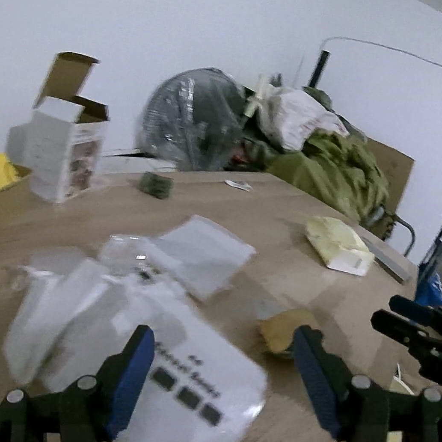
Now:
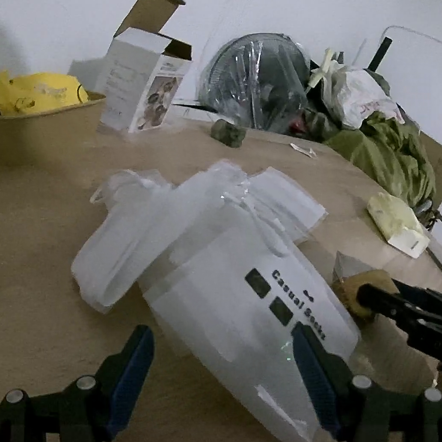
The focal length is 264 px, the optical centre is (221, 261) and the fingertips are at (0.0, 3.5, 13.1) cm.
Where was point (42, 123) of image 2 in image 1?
out of view
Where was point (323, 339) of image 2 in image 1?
[214, 399]
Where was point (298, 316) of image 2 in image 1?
[182, 381]
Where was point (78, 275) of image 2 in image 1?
[7, 355]
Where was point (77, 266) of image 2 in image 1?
[6, 347]
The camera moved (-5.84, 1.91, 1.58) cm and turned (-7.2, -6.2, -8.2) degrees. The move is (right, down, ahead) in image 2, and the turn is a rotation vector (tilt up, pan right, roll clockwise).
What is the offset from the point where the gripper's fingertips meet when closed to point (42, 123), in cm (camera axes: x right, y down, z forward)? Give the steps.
In image 1: out of view, so can't triangulate
Depth ≈ 18.7 cm
Right of the camera ≈ -17.6 cm
Down from the camera ≈ -13.6 cm
From the fingertips = (right, down, depth) - fingertips = (-17.6, -13.6, 18.7) - (0.0, 3.5, 13.1) = (-17.6, -17.1, 5.6) cm
Would the fingertips close on that exact spot? no
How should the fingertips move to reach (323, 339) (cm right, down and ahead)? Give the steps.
In image 1: (214, 399)
Lens distortion: too large to triangulate
Depth ≈ 14.5 cm
Right of the camera ≈ 6.1 cm
Down from the camera ≈ 4.7 cm
From the fingertips = (right, down, depth) - fingertips = (6.1, 4.7, 14.5) - (0.0, 3.5, 13.1) = (6.1, 1.2, 1.4) cm
Would the fingertips close on that exact spot? no
